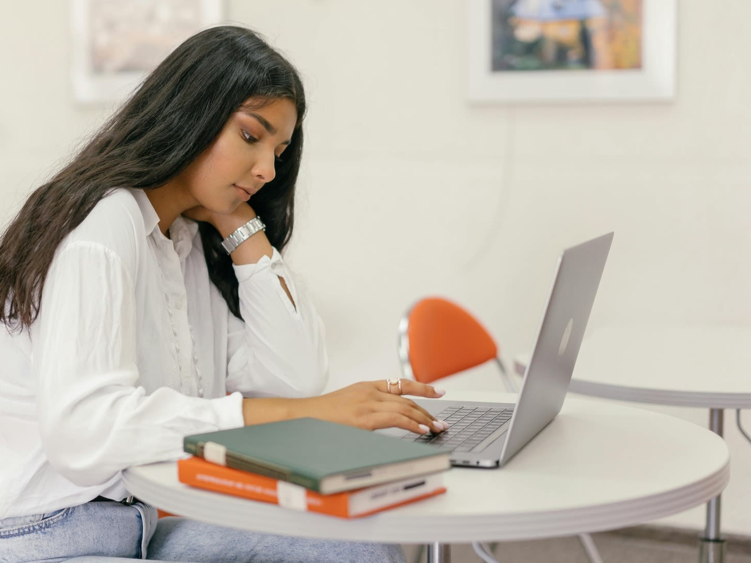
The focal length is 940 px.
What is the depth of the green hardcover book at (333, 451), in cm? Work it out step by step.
Edge pixels: (184, 438), (449, 466)
Physical span ≈ 29.0 cm
Apparent span = sqrt((449 - 184)^2 + (466 - 438)^2) = 266 px
Distance from the camera = focal length * physical span / apparent span = 940 * 29.0 / 266 = 102.5 cm
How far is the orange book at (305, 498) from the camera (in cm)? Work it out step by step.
Edge pixels: (177, 473), (444, 491)
Physical span ≈ 28.9 cm
Apparent span = sqrt((444 - 177)^2 + (491 - 473)^2) = 268 px
Distance from the camera = focal length * physical span / apparent span = 940 * 28.9 / 268 = 101.4 cm
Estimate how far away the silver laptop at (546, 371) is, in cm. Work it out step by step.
Edge pixels: (613, 235), (413, 439)
Physical span ≈ 38.3 cm
Apparent span = sqrt((613 - 413)^2 + (439 - 235)^2) = 286 px
Distance from the camera = focal length * physical span / apparent span = 940 * 38.3 / 286 = 125.9 cm
